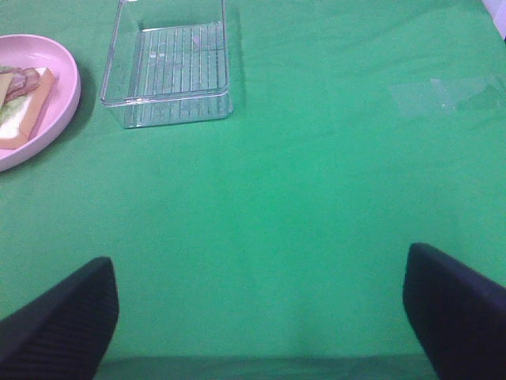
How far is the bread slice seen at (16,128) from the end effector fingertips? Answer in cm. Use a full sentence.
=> Measured at the fingertips, my distance to the bread slice seen at (16,128) is 39.5 cm.
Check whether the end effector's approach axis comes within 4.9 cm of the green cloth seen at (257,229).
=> no
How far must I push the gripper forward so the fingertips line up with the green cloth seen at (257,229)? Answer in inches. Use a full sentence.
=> Looking down the gripper's axis, the fingertips are behind the green cloth seen at (257,229) by 8.5 in.
